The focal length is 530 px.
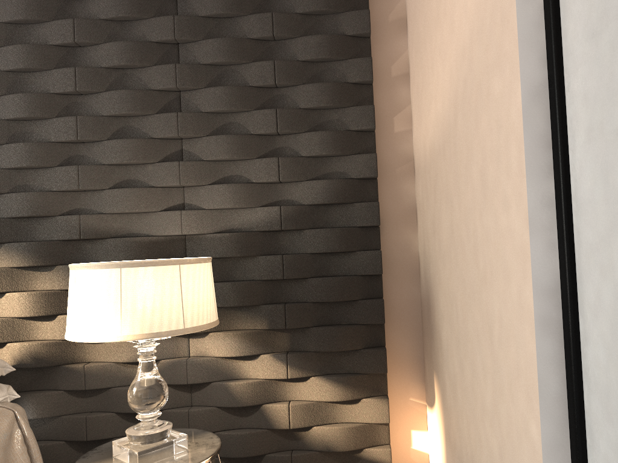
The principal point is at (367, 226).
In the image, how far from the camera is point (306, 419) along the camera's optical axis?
6.99ft

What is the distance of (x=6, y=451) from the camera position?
6.17 ft

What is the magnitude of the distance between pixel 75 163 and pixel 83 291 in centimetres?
84

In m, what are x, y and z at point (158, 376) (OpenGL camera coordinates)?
(-0.68, -0.49, -1.73)

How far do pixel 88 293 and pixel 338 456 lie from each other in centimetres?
119

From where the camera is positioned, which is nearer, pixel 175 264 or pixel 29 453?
pixel 175 264

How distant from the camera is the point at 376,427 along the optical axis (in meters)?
2.16

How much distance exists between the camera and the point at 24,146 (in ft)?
6.95

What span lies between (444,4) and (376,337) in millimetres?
1321

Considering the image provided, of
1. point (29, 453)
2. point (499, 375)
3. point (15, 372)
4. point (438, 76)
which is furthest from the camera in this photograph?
point (15, 372)

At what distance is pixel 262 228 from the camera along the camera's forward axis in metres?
2.16

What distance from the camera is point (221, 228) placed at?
2.17 meters

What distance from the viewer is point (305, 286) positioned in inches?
85.2

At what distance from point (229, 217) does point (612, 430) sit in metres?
1.77

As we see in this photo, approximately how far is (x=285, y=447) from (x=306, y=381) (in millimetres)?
278

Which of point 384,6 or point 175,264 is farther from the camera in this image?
point 384,6

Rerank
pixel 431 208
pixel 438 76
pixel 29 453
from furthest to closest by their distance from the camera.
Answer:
pixel 29 453 > pixel 431 208 > pixel 438 76

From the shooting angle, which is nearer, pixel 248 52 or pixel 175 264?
pixel 175 264

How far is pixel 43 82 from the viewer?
7.11ft

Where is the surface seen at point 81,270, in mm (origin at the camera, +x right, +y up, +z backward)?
(-843, -130, -1567)

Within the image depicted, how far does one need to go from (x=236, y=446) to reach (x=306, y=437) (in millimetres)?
277

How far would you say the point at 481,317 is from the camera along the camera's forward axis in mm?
1118

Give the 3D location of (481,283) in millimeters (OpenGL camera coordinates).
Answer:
(237, -119, -1104)
